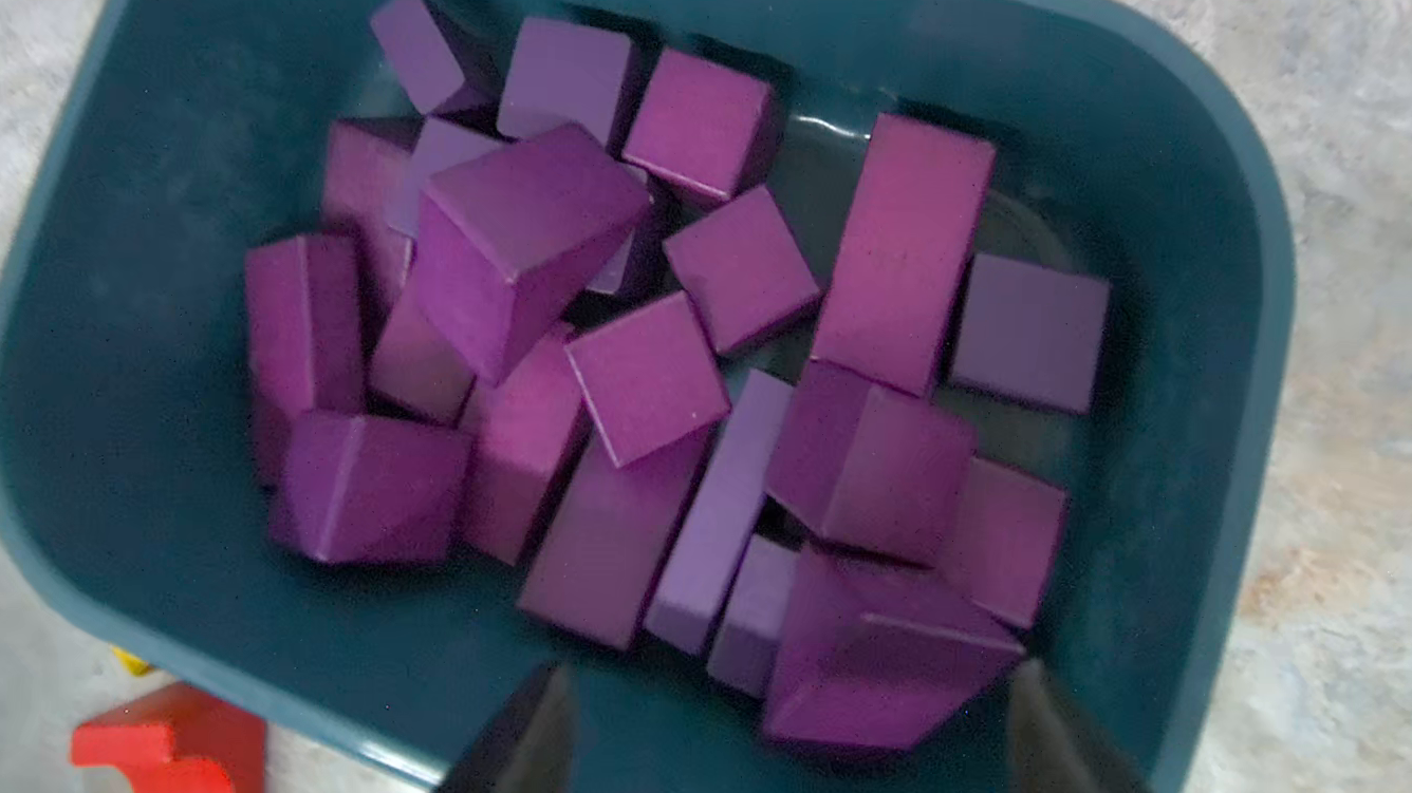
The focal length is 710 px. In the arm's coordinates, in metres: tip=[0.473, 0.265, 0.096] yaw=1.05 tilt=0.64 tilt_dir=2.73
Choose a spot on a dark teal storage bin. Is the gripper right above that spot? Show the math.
Dark teal storage bin: at (167, 211)
Spot straight below the gripper: (826, 624)
Error right in the picture ≈ -0.143 m
Error up in the picture ≈ 0.076 m
Picture right, in the arm's axes = (cos(yaw), sin(yaw)) = (cos(1.05), sin(1.05)) = (0.498, 0.867)
Picture up, in the arm's axes = (-sin(yaw), cos(yaw)) = (-0.867, 0.498)
Move = error right · picture right + error up · picture up = -0.143 · (0.498, 0.867) + 0.076 · (-0.867, 0.498) = (-0.137, -0.086) m
Goal = tip + move = (0.473, 0.265) + (-0.137, -0.086) = (0.336, 0.179) m
Distance to move = √((-0.137)² + (-0.086)²) = 0.162 m
Lined up (within 0.02 m)? 0.162 ≥ 0.02, so no
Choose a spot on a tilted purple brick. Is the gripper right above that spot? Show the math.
Tilted purple brick: at (881, 649)
Spot straight below the gripper: (826, 624)
Error right in the picture ≈ 0.010 m
Error up in the picture ≈ -0.001 m
Picture right, in the arm's axes = (cos(yaw), sin(yaw)) = (cos(1.05), sin(1.05)) = (0.498, 0.867)
Picture up, in the arm's axes = (-sin(yaw), cos(yaw)) = (-0.867, 0.498)
Move = error right · picture right + error up · picture up = 0.010 · (0.498, 0.867) + (-0.001) · (-0.867, 0.498) = (0.006, 0.008) m
Goal = tip + move = (0.473, 0.265) + (0.006, 0.008) = (0.479, 0.273) m
Distance to move = √(0.006² + 0.008²) = 0.010 m
Lined up (within 0.02 m)? 0.010 < 0.02, so yes
